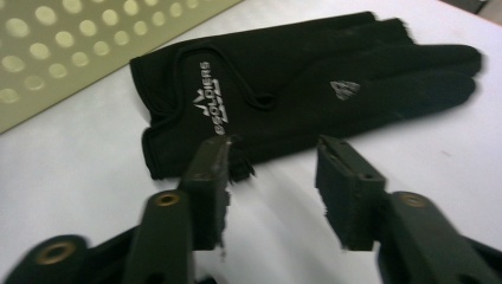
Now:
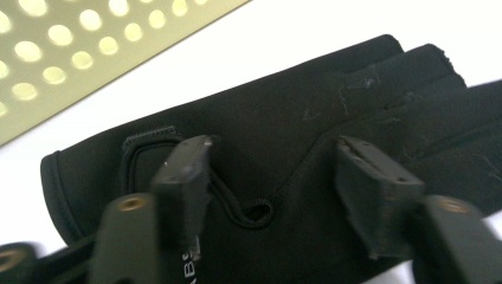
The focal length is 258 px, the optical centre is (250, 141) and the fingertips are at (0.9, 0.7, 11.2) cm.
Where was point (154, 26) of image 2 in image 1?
[157, 24]
